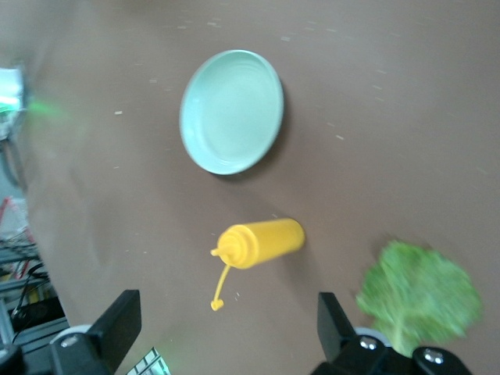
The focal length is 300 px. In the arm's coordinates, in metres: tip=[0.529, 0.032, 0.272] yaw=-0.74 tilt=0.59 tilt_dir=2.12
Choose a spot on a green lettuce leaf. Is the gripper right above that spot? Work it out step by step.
Green lettuce leaf: pixel (420, 298)
Spot straight below the gripper: (356, 240)
Offset right in the image ≈ 0.075 m
Offset up in the image ≈ -0.060 m
Image right, in the arm's axes = (cos(yaw), sin(yaw)) = (cos(-0.74), sin(-0.74)) = (0.738, -0.674)
Image up, in the arm's axes = (-sin(yaw), cos(yaw)) = (0.674, 0.738)
Move = offset right × image right + offset up × image up = 0.075 × (0.738, -0.674) + (-0.060) × (0.674, 0.738) = (0.015, -0.095) m
Target = tip + move = (0.529, 0.032) + (0.015, -0.095) = (0.544, -0.063) m
Distance to move = √(0.015² + (-0.095)²) = 0.096 m
Lined up (within 0.02 m)? 0.096 ≥ 0.02, so no
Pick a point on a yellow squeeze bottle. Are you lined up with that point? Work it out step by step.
Yellow squeeze bottle: pixel (247, 245)
Spot straight below the gripper: (356, 240)
Offset right in the image ≈ -0.075 m
Offset up in the image ≈ 0.007 m
Image right, in the arm's axes = (cos(yaw), sin(yaw)) = (cos(-0.74), sin(-0.74)) = (0.738, -0.674)
Image up, in the arm's axes = (-sin(yaw), cos(yaw)) = (0.674, 0.738)
Move = offset right × image right + offset up × image up = -0.075 × (0.738, -0.674) + 0.007 × (0.674, 0.738) = (-0.051, 0.056) m
Target = tip + move = (0.529, 0.032) + (-0.051, 0.056) = (0.478, 0.088) m
Distance to move = √((-0.051)² + 0.056²) = 0.076 m
Lined up (within 0.02 m)? 0.076 ≥ 0.02, so no
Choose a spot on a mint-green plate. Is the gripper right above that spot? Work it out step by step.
Mint-green plate: pixel (231, 108)
Spot straight below the gripper: (356, 240)
Offset right in the image ≈ -0.196 m
Offset up in the image ≈ 0.207 m
Image right, in the arm's axes = (cos(yaw), sin(yaw)) = (cos(-0.74), sin(-0.74)) = (0.738, -0.674)
Image up, in the arm's axes = (-sin(yaw), cos(yaw)) = (0.674, 0.738)
Move = offset right × image right + offset up × image up = -0.196 × (0.738, -0.674) + 0.207 × (0.674, 0.738) = (-0.005, 0.285) m
Target = tip + move = (0.529, 0.032) + (-0.005, 0.285) = (0.524, 0.317) m
Distance to move = √((-0.005)² + 0.285²) = 0.285 m
Lined up (within 0.02 m)? 0.285 ≥ 0.02, so no
